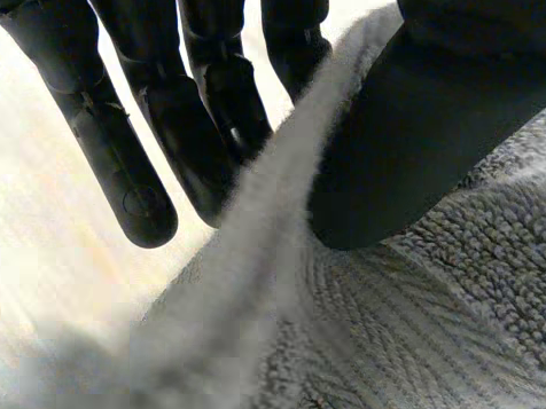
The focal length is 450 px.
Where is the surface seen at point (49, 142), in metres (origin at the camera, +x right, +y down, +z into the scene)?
(-0.296, -0.082, 0.605)

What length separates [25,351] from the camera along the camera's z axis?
0.521m

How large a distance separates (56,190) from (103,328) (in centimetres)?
19.1

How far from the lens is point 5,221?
1.881 feet

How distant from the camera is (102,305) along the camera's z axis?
0.534 m

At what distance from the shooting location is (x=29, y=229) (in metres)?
0.568

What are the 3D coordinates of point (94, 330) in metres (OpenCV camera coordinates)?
(-0.211, 0.150, 0.525)

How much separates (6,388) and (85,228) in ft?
0.676

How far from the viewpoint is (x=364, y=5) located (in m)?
0.648

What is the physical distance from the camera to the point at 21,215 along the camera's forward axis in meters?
0.574

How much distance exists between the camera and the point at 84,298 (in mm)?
538

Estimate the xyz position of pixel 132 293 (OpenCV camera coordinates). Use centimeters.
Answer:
(-16.9, 10.8, 53.6)

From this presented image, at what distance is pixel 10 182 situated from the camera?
59.0 cm

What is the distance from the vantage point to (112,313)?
1.740 feet
